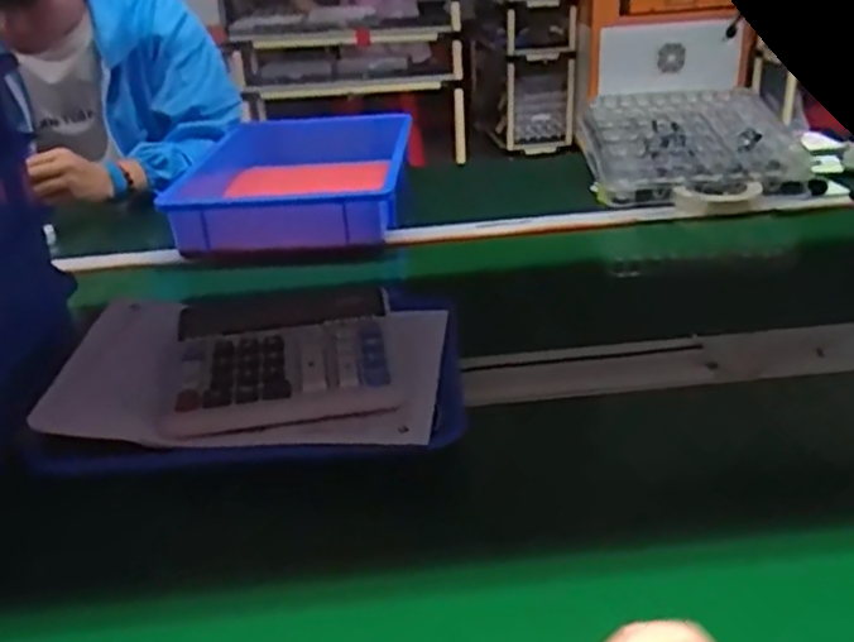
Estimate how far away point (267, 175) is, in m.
1.105
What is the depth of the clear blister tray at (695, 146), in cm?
111.3
